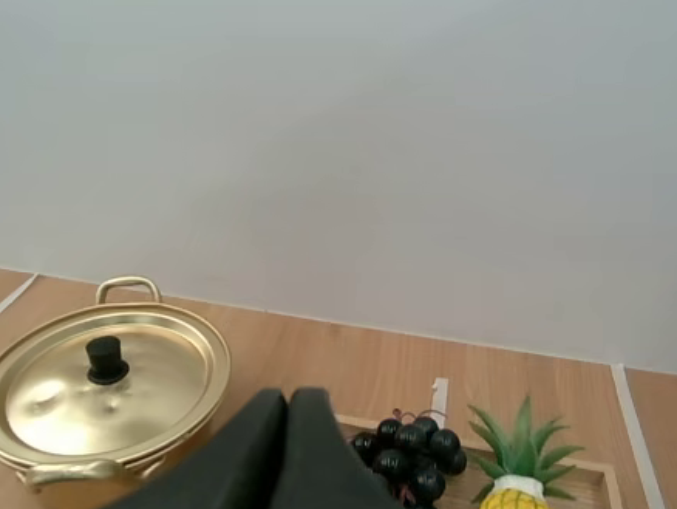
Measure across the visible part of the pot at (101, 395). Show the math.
Real size: about 16.7 cm
Opposite edges: (8, 465), (202, 319)
Size in pixels = sqrt((202 - 8)^2 + (465 - 319)^2) = 243 px
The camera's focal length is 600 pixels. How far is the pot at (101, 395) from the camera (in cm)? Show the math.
Depth = focal length * real size / size in pixels = 600 * 16.7 / 243 = 41.2 cm
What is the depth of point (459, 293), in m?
0.571
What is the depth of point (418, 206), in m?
0.534
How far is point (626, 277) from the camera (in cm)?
53.0
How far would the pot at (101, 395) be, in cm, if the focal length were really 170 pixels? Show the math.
Depth = focal length * real size / size in pixels = 170 * 16.7 / 243 = 11.7 cm
